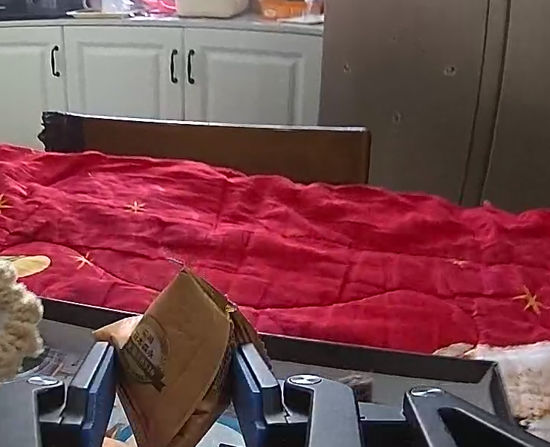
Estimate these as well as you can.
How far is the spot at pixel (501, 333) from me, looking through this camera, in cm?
35.9 cm

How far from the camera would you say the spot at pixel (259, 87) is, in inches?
67.5 in

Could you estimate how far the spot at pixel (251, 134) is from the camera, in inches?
28.7 in

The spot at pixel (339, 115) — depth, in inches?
53.0 in

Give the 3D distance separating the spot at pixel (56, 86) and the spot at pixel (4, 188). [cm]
150.5 cm

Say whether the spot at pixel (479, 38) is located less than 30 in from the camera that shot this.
no

